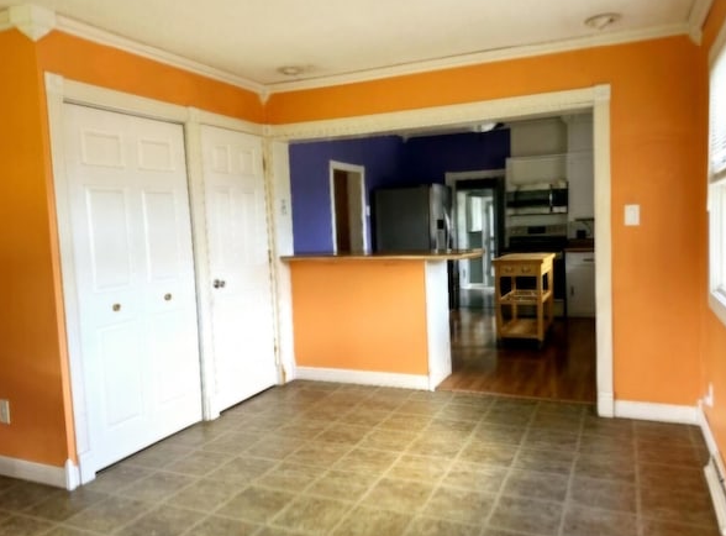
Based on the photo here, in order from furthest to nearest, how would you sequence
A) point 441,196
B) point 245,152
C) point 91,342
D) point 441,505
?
point 441,196, point 245,152, point 91,342, point 441,505

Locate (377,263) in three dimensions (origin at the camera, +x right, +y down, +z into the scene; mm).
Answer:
(108, -33, 4335)

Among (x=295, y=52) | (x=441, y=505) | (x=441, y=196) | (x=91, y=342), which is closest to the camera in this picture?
(x=441, y=505)

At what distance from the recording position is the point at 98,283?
299cm

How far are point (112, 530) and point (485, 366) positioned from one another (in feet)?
10.3

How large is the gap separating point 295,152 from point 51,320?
317cm

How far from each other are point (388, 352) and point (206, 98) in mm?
2190

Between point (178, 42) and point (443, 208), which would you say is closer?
point (178, 42)

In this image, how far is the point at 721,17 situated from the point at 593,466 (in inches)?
83.4

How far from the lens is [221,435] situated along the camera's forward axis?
348 cm

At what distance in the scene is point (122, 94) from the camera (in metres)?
3.12

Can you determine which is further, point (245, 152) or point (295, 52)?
point (245, 152)

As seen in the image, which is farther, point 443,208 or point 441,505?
point 443,208

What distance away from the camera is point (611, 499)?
247cm

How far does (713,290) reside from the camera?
2797 mm

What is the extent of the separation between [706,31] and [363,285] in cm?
266

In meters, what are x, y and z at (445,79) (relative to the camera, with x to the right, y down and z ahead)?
(0.54, -1.24, 3.78)

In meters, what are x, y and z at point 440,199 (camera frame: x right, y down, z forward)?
(0.99, -0.88, 7.33)

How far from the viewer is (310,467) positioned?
2959 millimetres

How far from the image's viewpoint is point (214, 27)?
3019mm

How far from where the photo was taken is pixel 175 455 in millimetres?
3205

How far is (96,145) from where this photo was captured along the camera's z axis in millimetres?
2996

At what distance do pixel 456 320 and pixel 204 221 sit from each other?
3.91 metres
